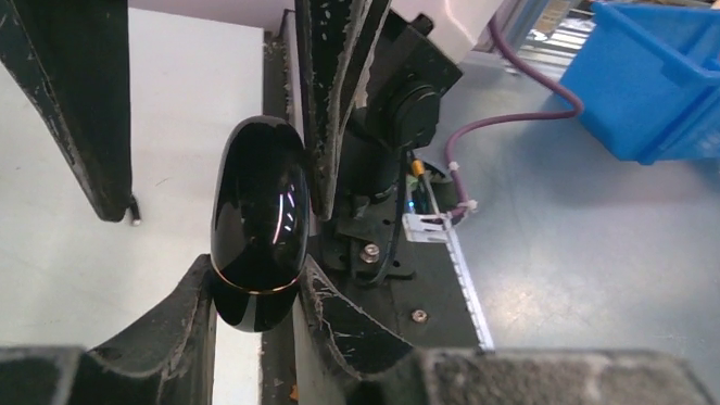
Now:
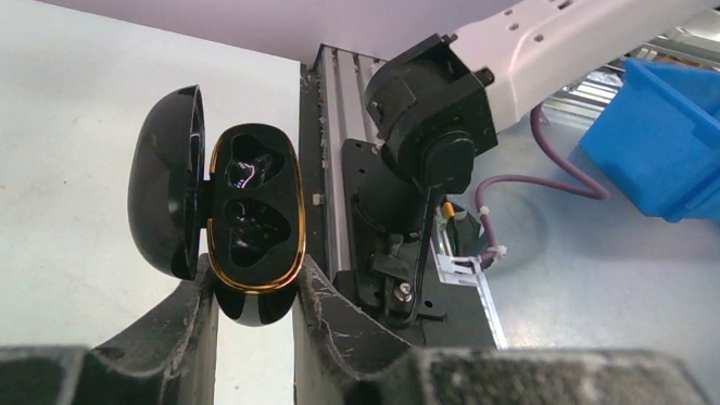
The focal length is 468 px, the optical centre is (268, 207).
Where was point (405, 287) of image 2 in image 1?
[371, 248]
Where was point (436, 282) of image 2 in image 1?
[403, 241]
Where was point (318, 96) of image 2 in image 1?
[283, 62]
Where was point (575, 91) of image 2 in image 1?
[549, 40]
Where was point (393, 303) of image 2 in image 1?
[359, 265]
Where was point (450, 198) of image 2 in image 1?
[416, 154]
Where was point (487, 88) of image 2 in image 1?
[429, 35]
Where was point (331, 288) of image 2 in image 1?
on the gripper
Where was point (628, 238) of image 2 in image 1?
[602, 184]
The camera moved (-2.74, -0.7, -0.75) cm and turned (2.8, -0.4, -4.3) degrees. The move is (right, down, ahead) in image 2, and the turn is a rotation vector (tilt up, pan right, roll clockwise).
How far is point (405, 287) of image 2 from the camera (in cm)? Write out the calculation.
Match in image 1: (371, 248)
Lens distortion: small
Corrected for the turn = (371, 248) rotated by (-2.8, 0.4, 4.3) degrees = (371, 279)
Shift in x = 371 - 405 = -34 px
Pixels from centre = 371 - 268 = 103 px
Depth = (focal length * move right - pixels from centre * move ahead) / shift = (468 * (-2.74) - 103 * (-0.75)) / (-34) = (-1282.32 - (-77.25)) / (-34) = -1205.07 / (-34) = 35.4 cm
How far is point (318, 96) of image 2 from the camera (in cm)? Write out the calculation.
Match in image 1: (283, 62)
Lens distortion: small
Corrected for the turn = (283, 62) rotated by (-2.8, 0.4, 4.3) degrees = (296, 88)
Shift in x = 296 - 318 = -22 px
Pixels from centre = 296 - 268 = 28 px
Depth = (focal length * move right - pixels from centre * move ahead) / shift = (468 * (-2.74) - 28 * (-0.75)) / (-22) = (-1282.32 - (-21)) / (-22) = -1261.32 / (-22) = 57.3 cm
